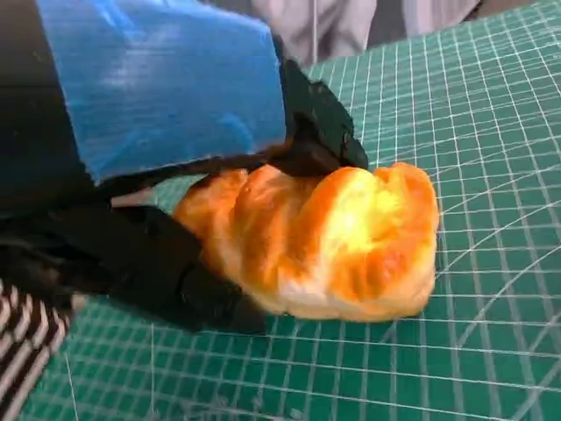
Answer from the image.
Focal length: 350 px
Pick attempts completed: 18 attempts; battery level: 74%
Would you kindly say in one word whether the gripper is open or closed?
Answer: Open
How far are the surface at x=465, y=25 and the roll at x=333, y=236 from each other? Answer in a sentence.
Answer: The estimated distance from the roll at x=333, y=236 to the surface at x=465, y=25 is 22.3 cm.
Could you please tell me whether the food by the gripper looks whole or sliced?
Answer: The food looks whole.
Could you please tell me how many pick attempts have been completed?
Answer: 18 pick attempts have been completed.
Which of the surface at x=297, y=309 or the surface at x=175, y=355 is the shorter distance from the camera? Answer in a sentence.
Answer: Comparing the surface at x=297, y=309 with the surface at x=175, y=355, the nearer to the camera is the surface at x=297, y=309.
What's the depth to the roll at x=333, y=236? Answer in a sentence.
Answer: Along the camera's viewing axis, the roll at x=333, y=236 is 11.1 cm out.
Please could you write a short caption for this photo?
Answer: Robot gripper at a golden bread roll
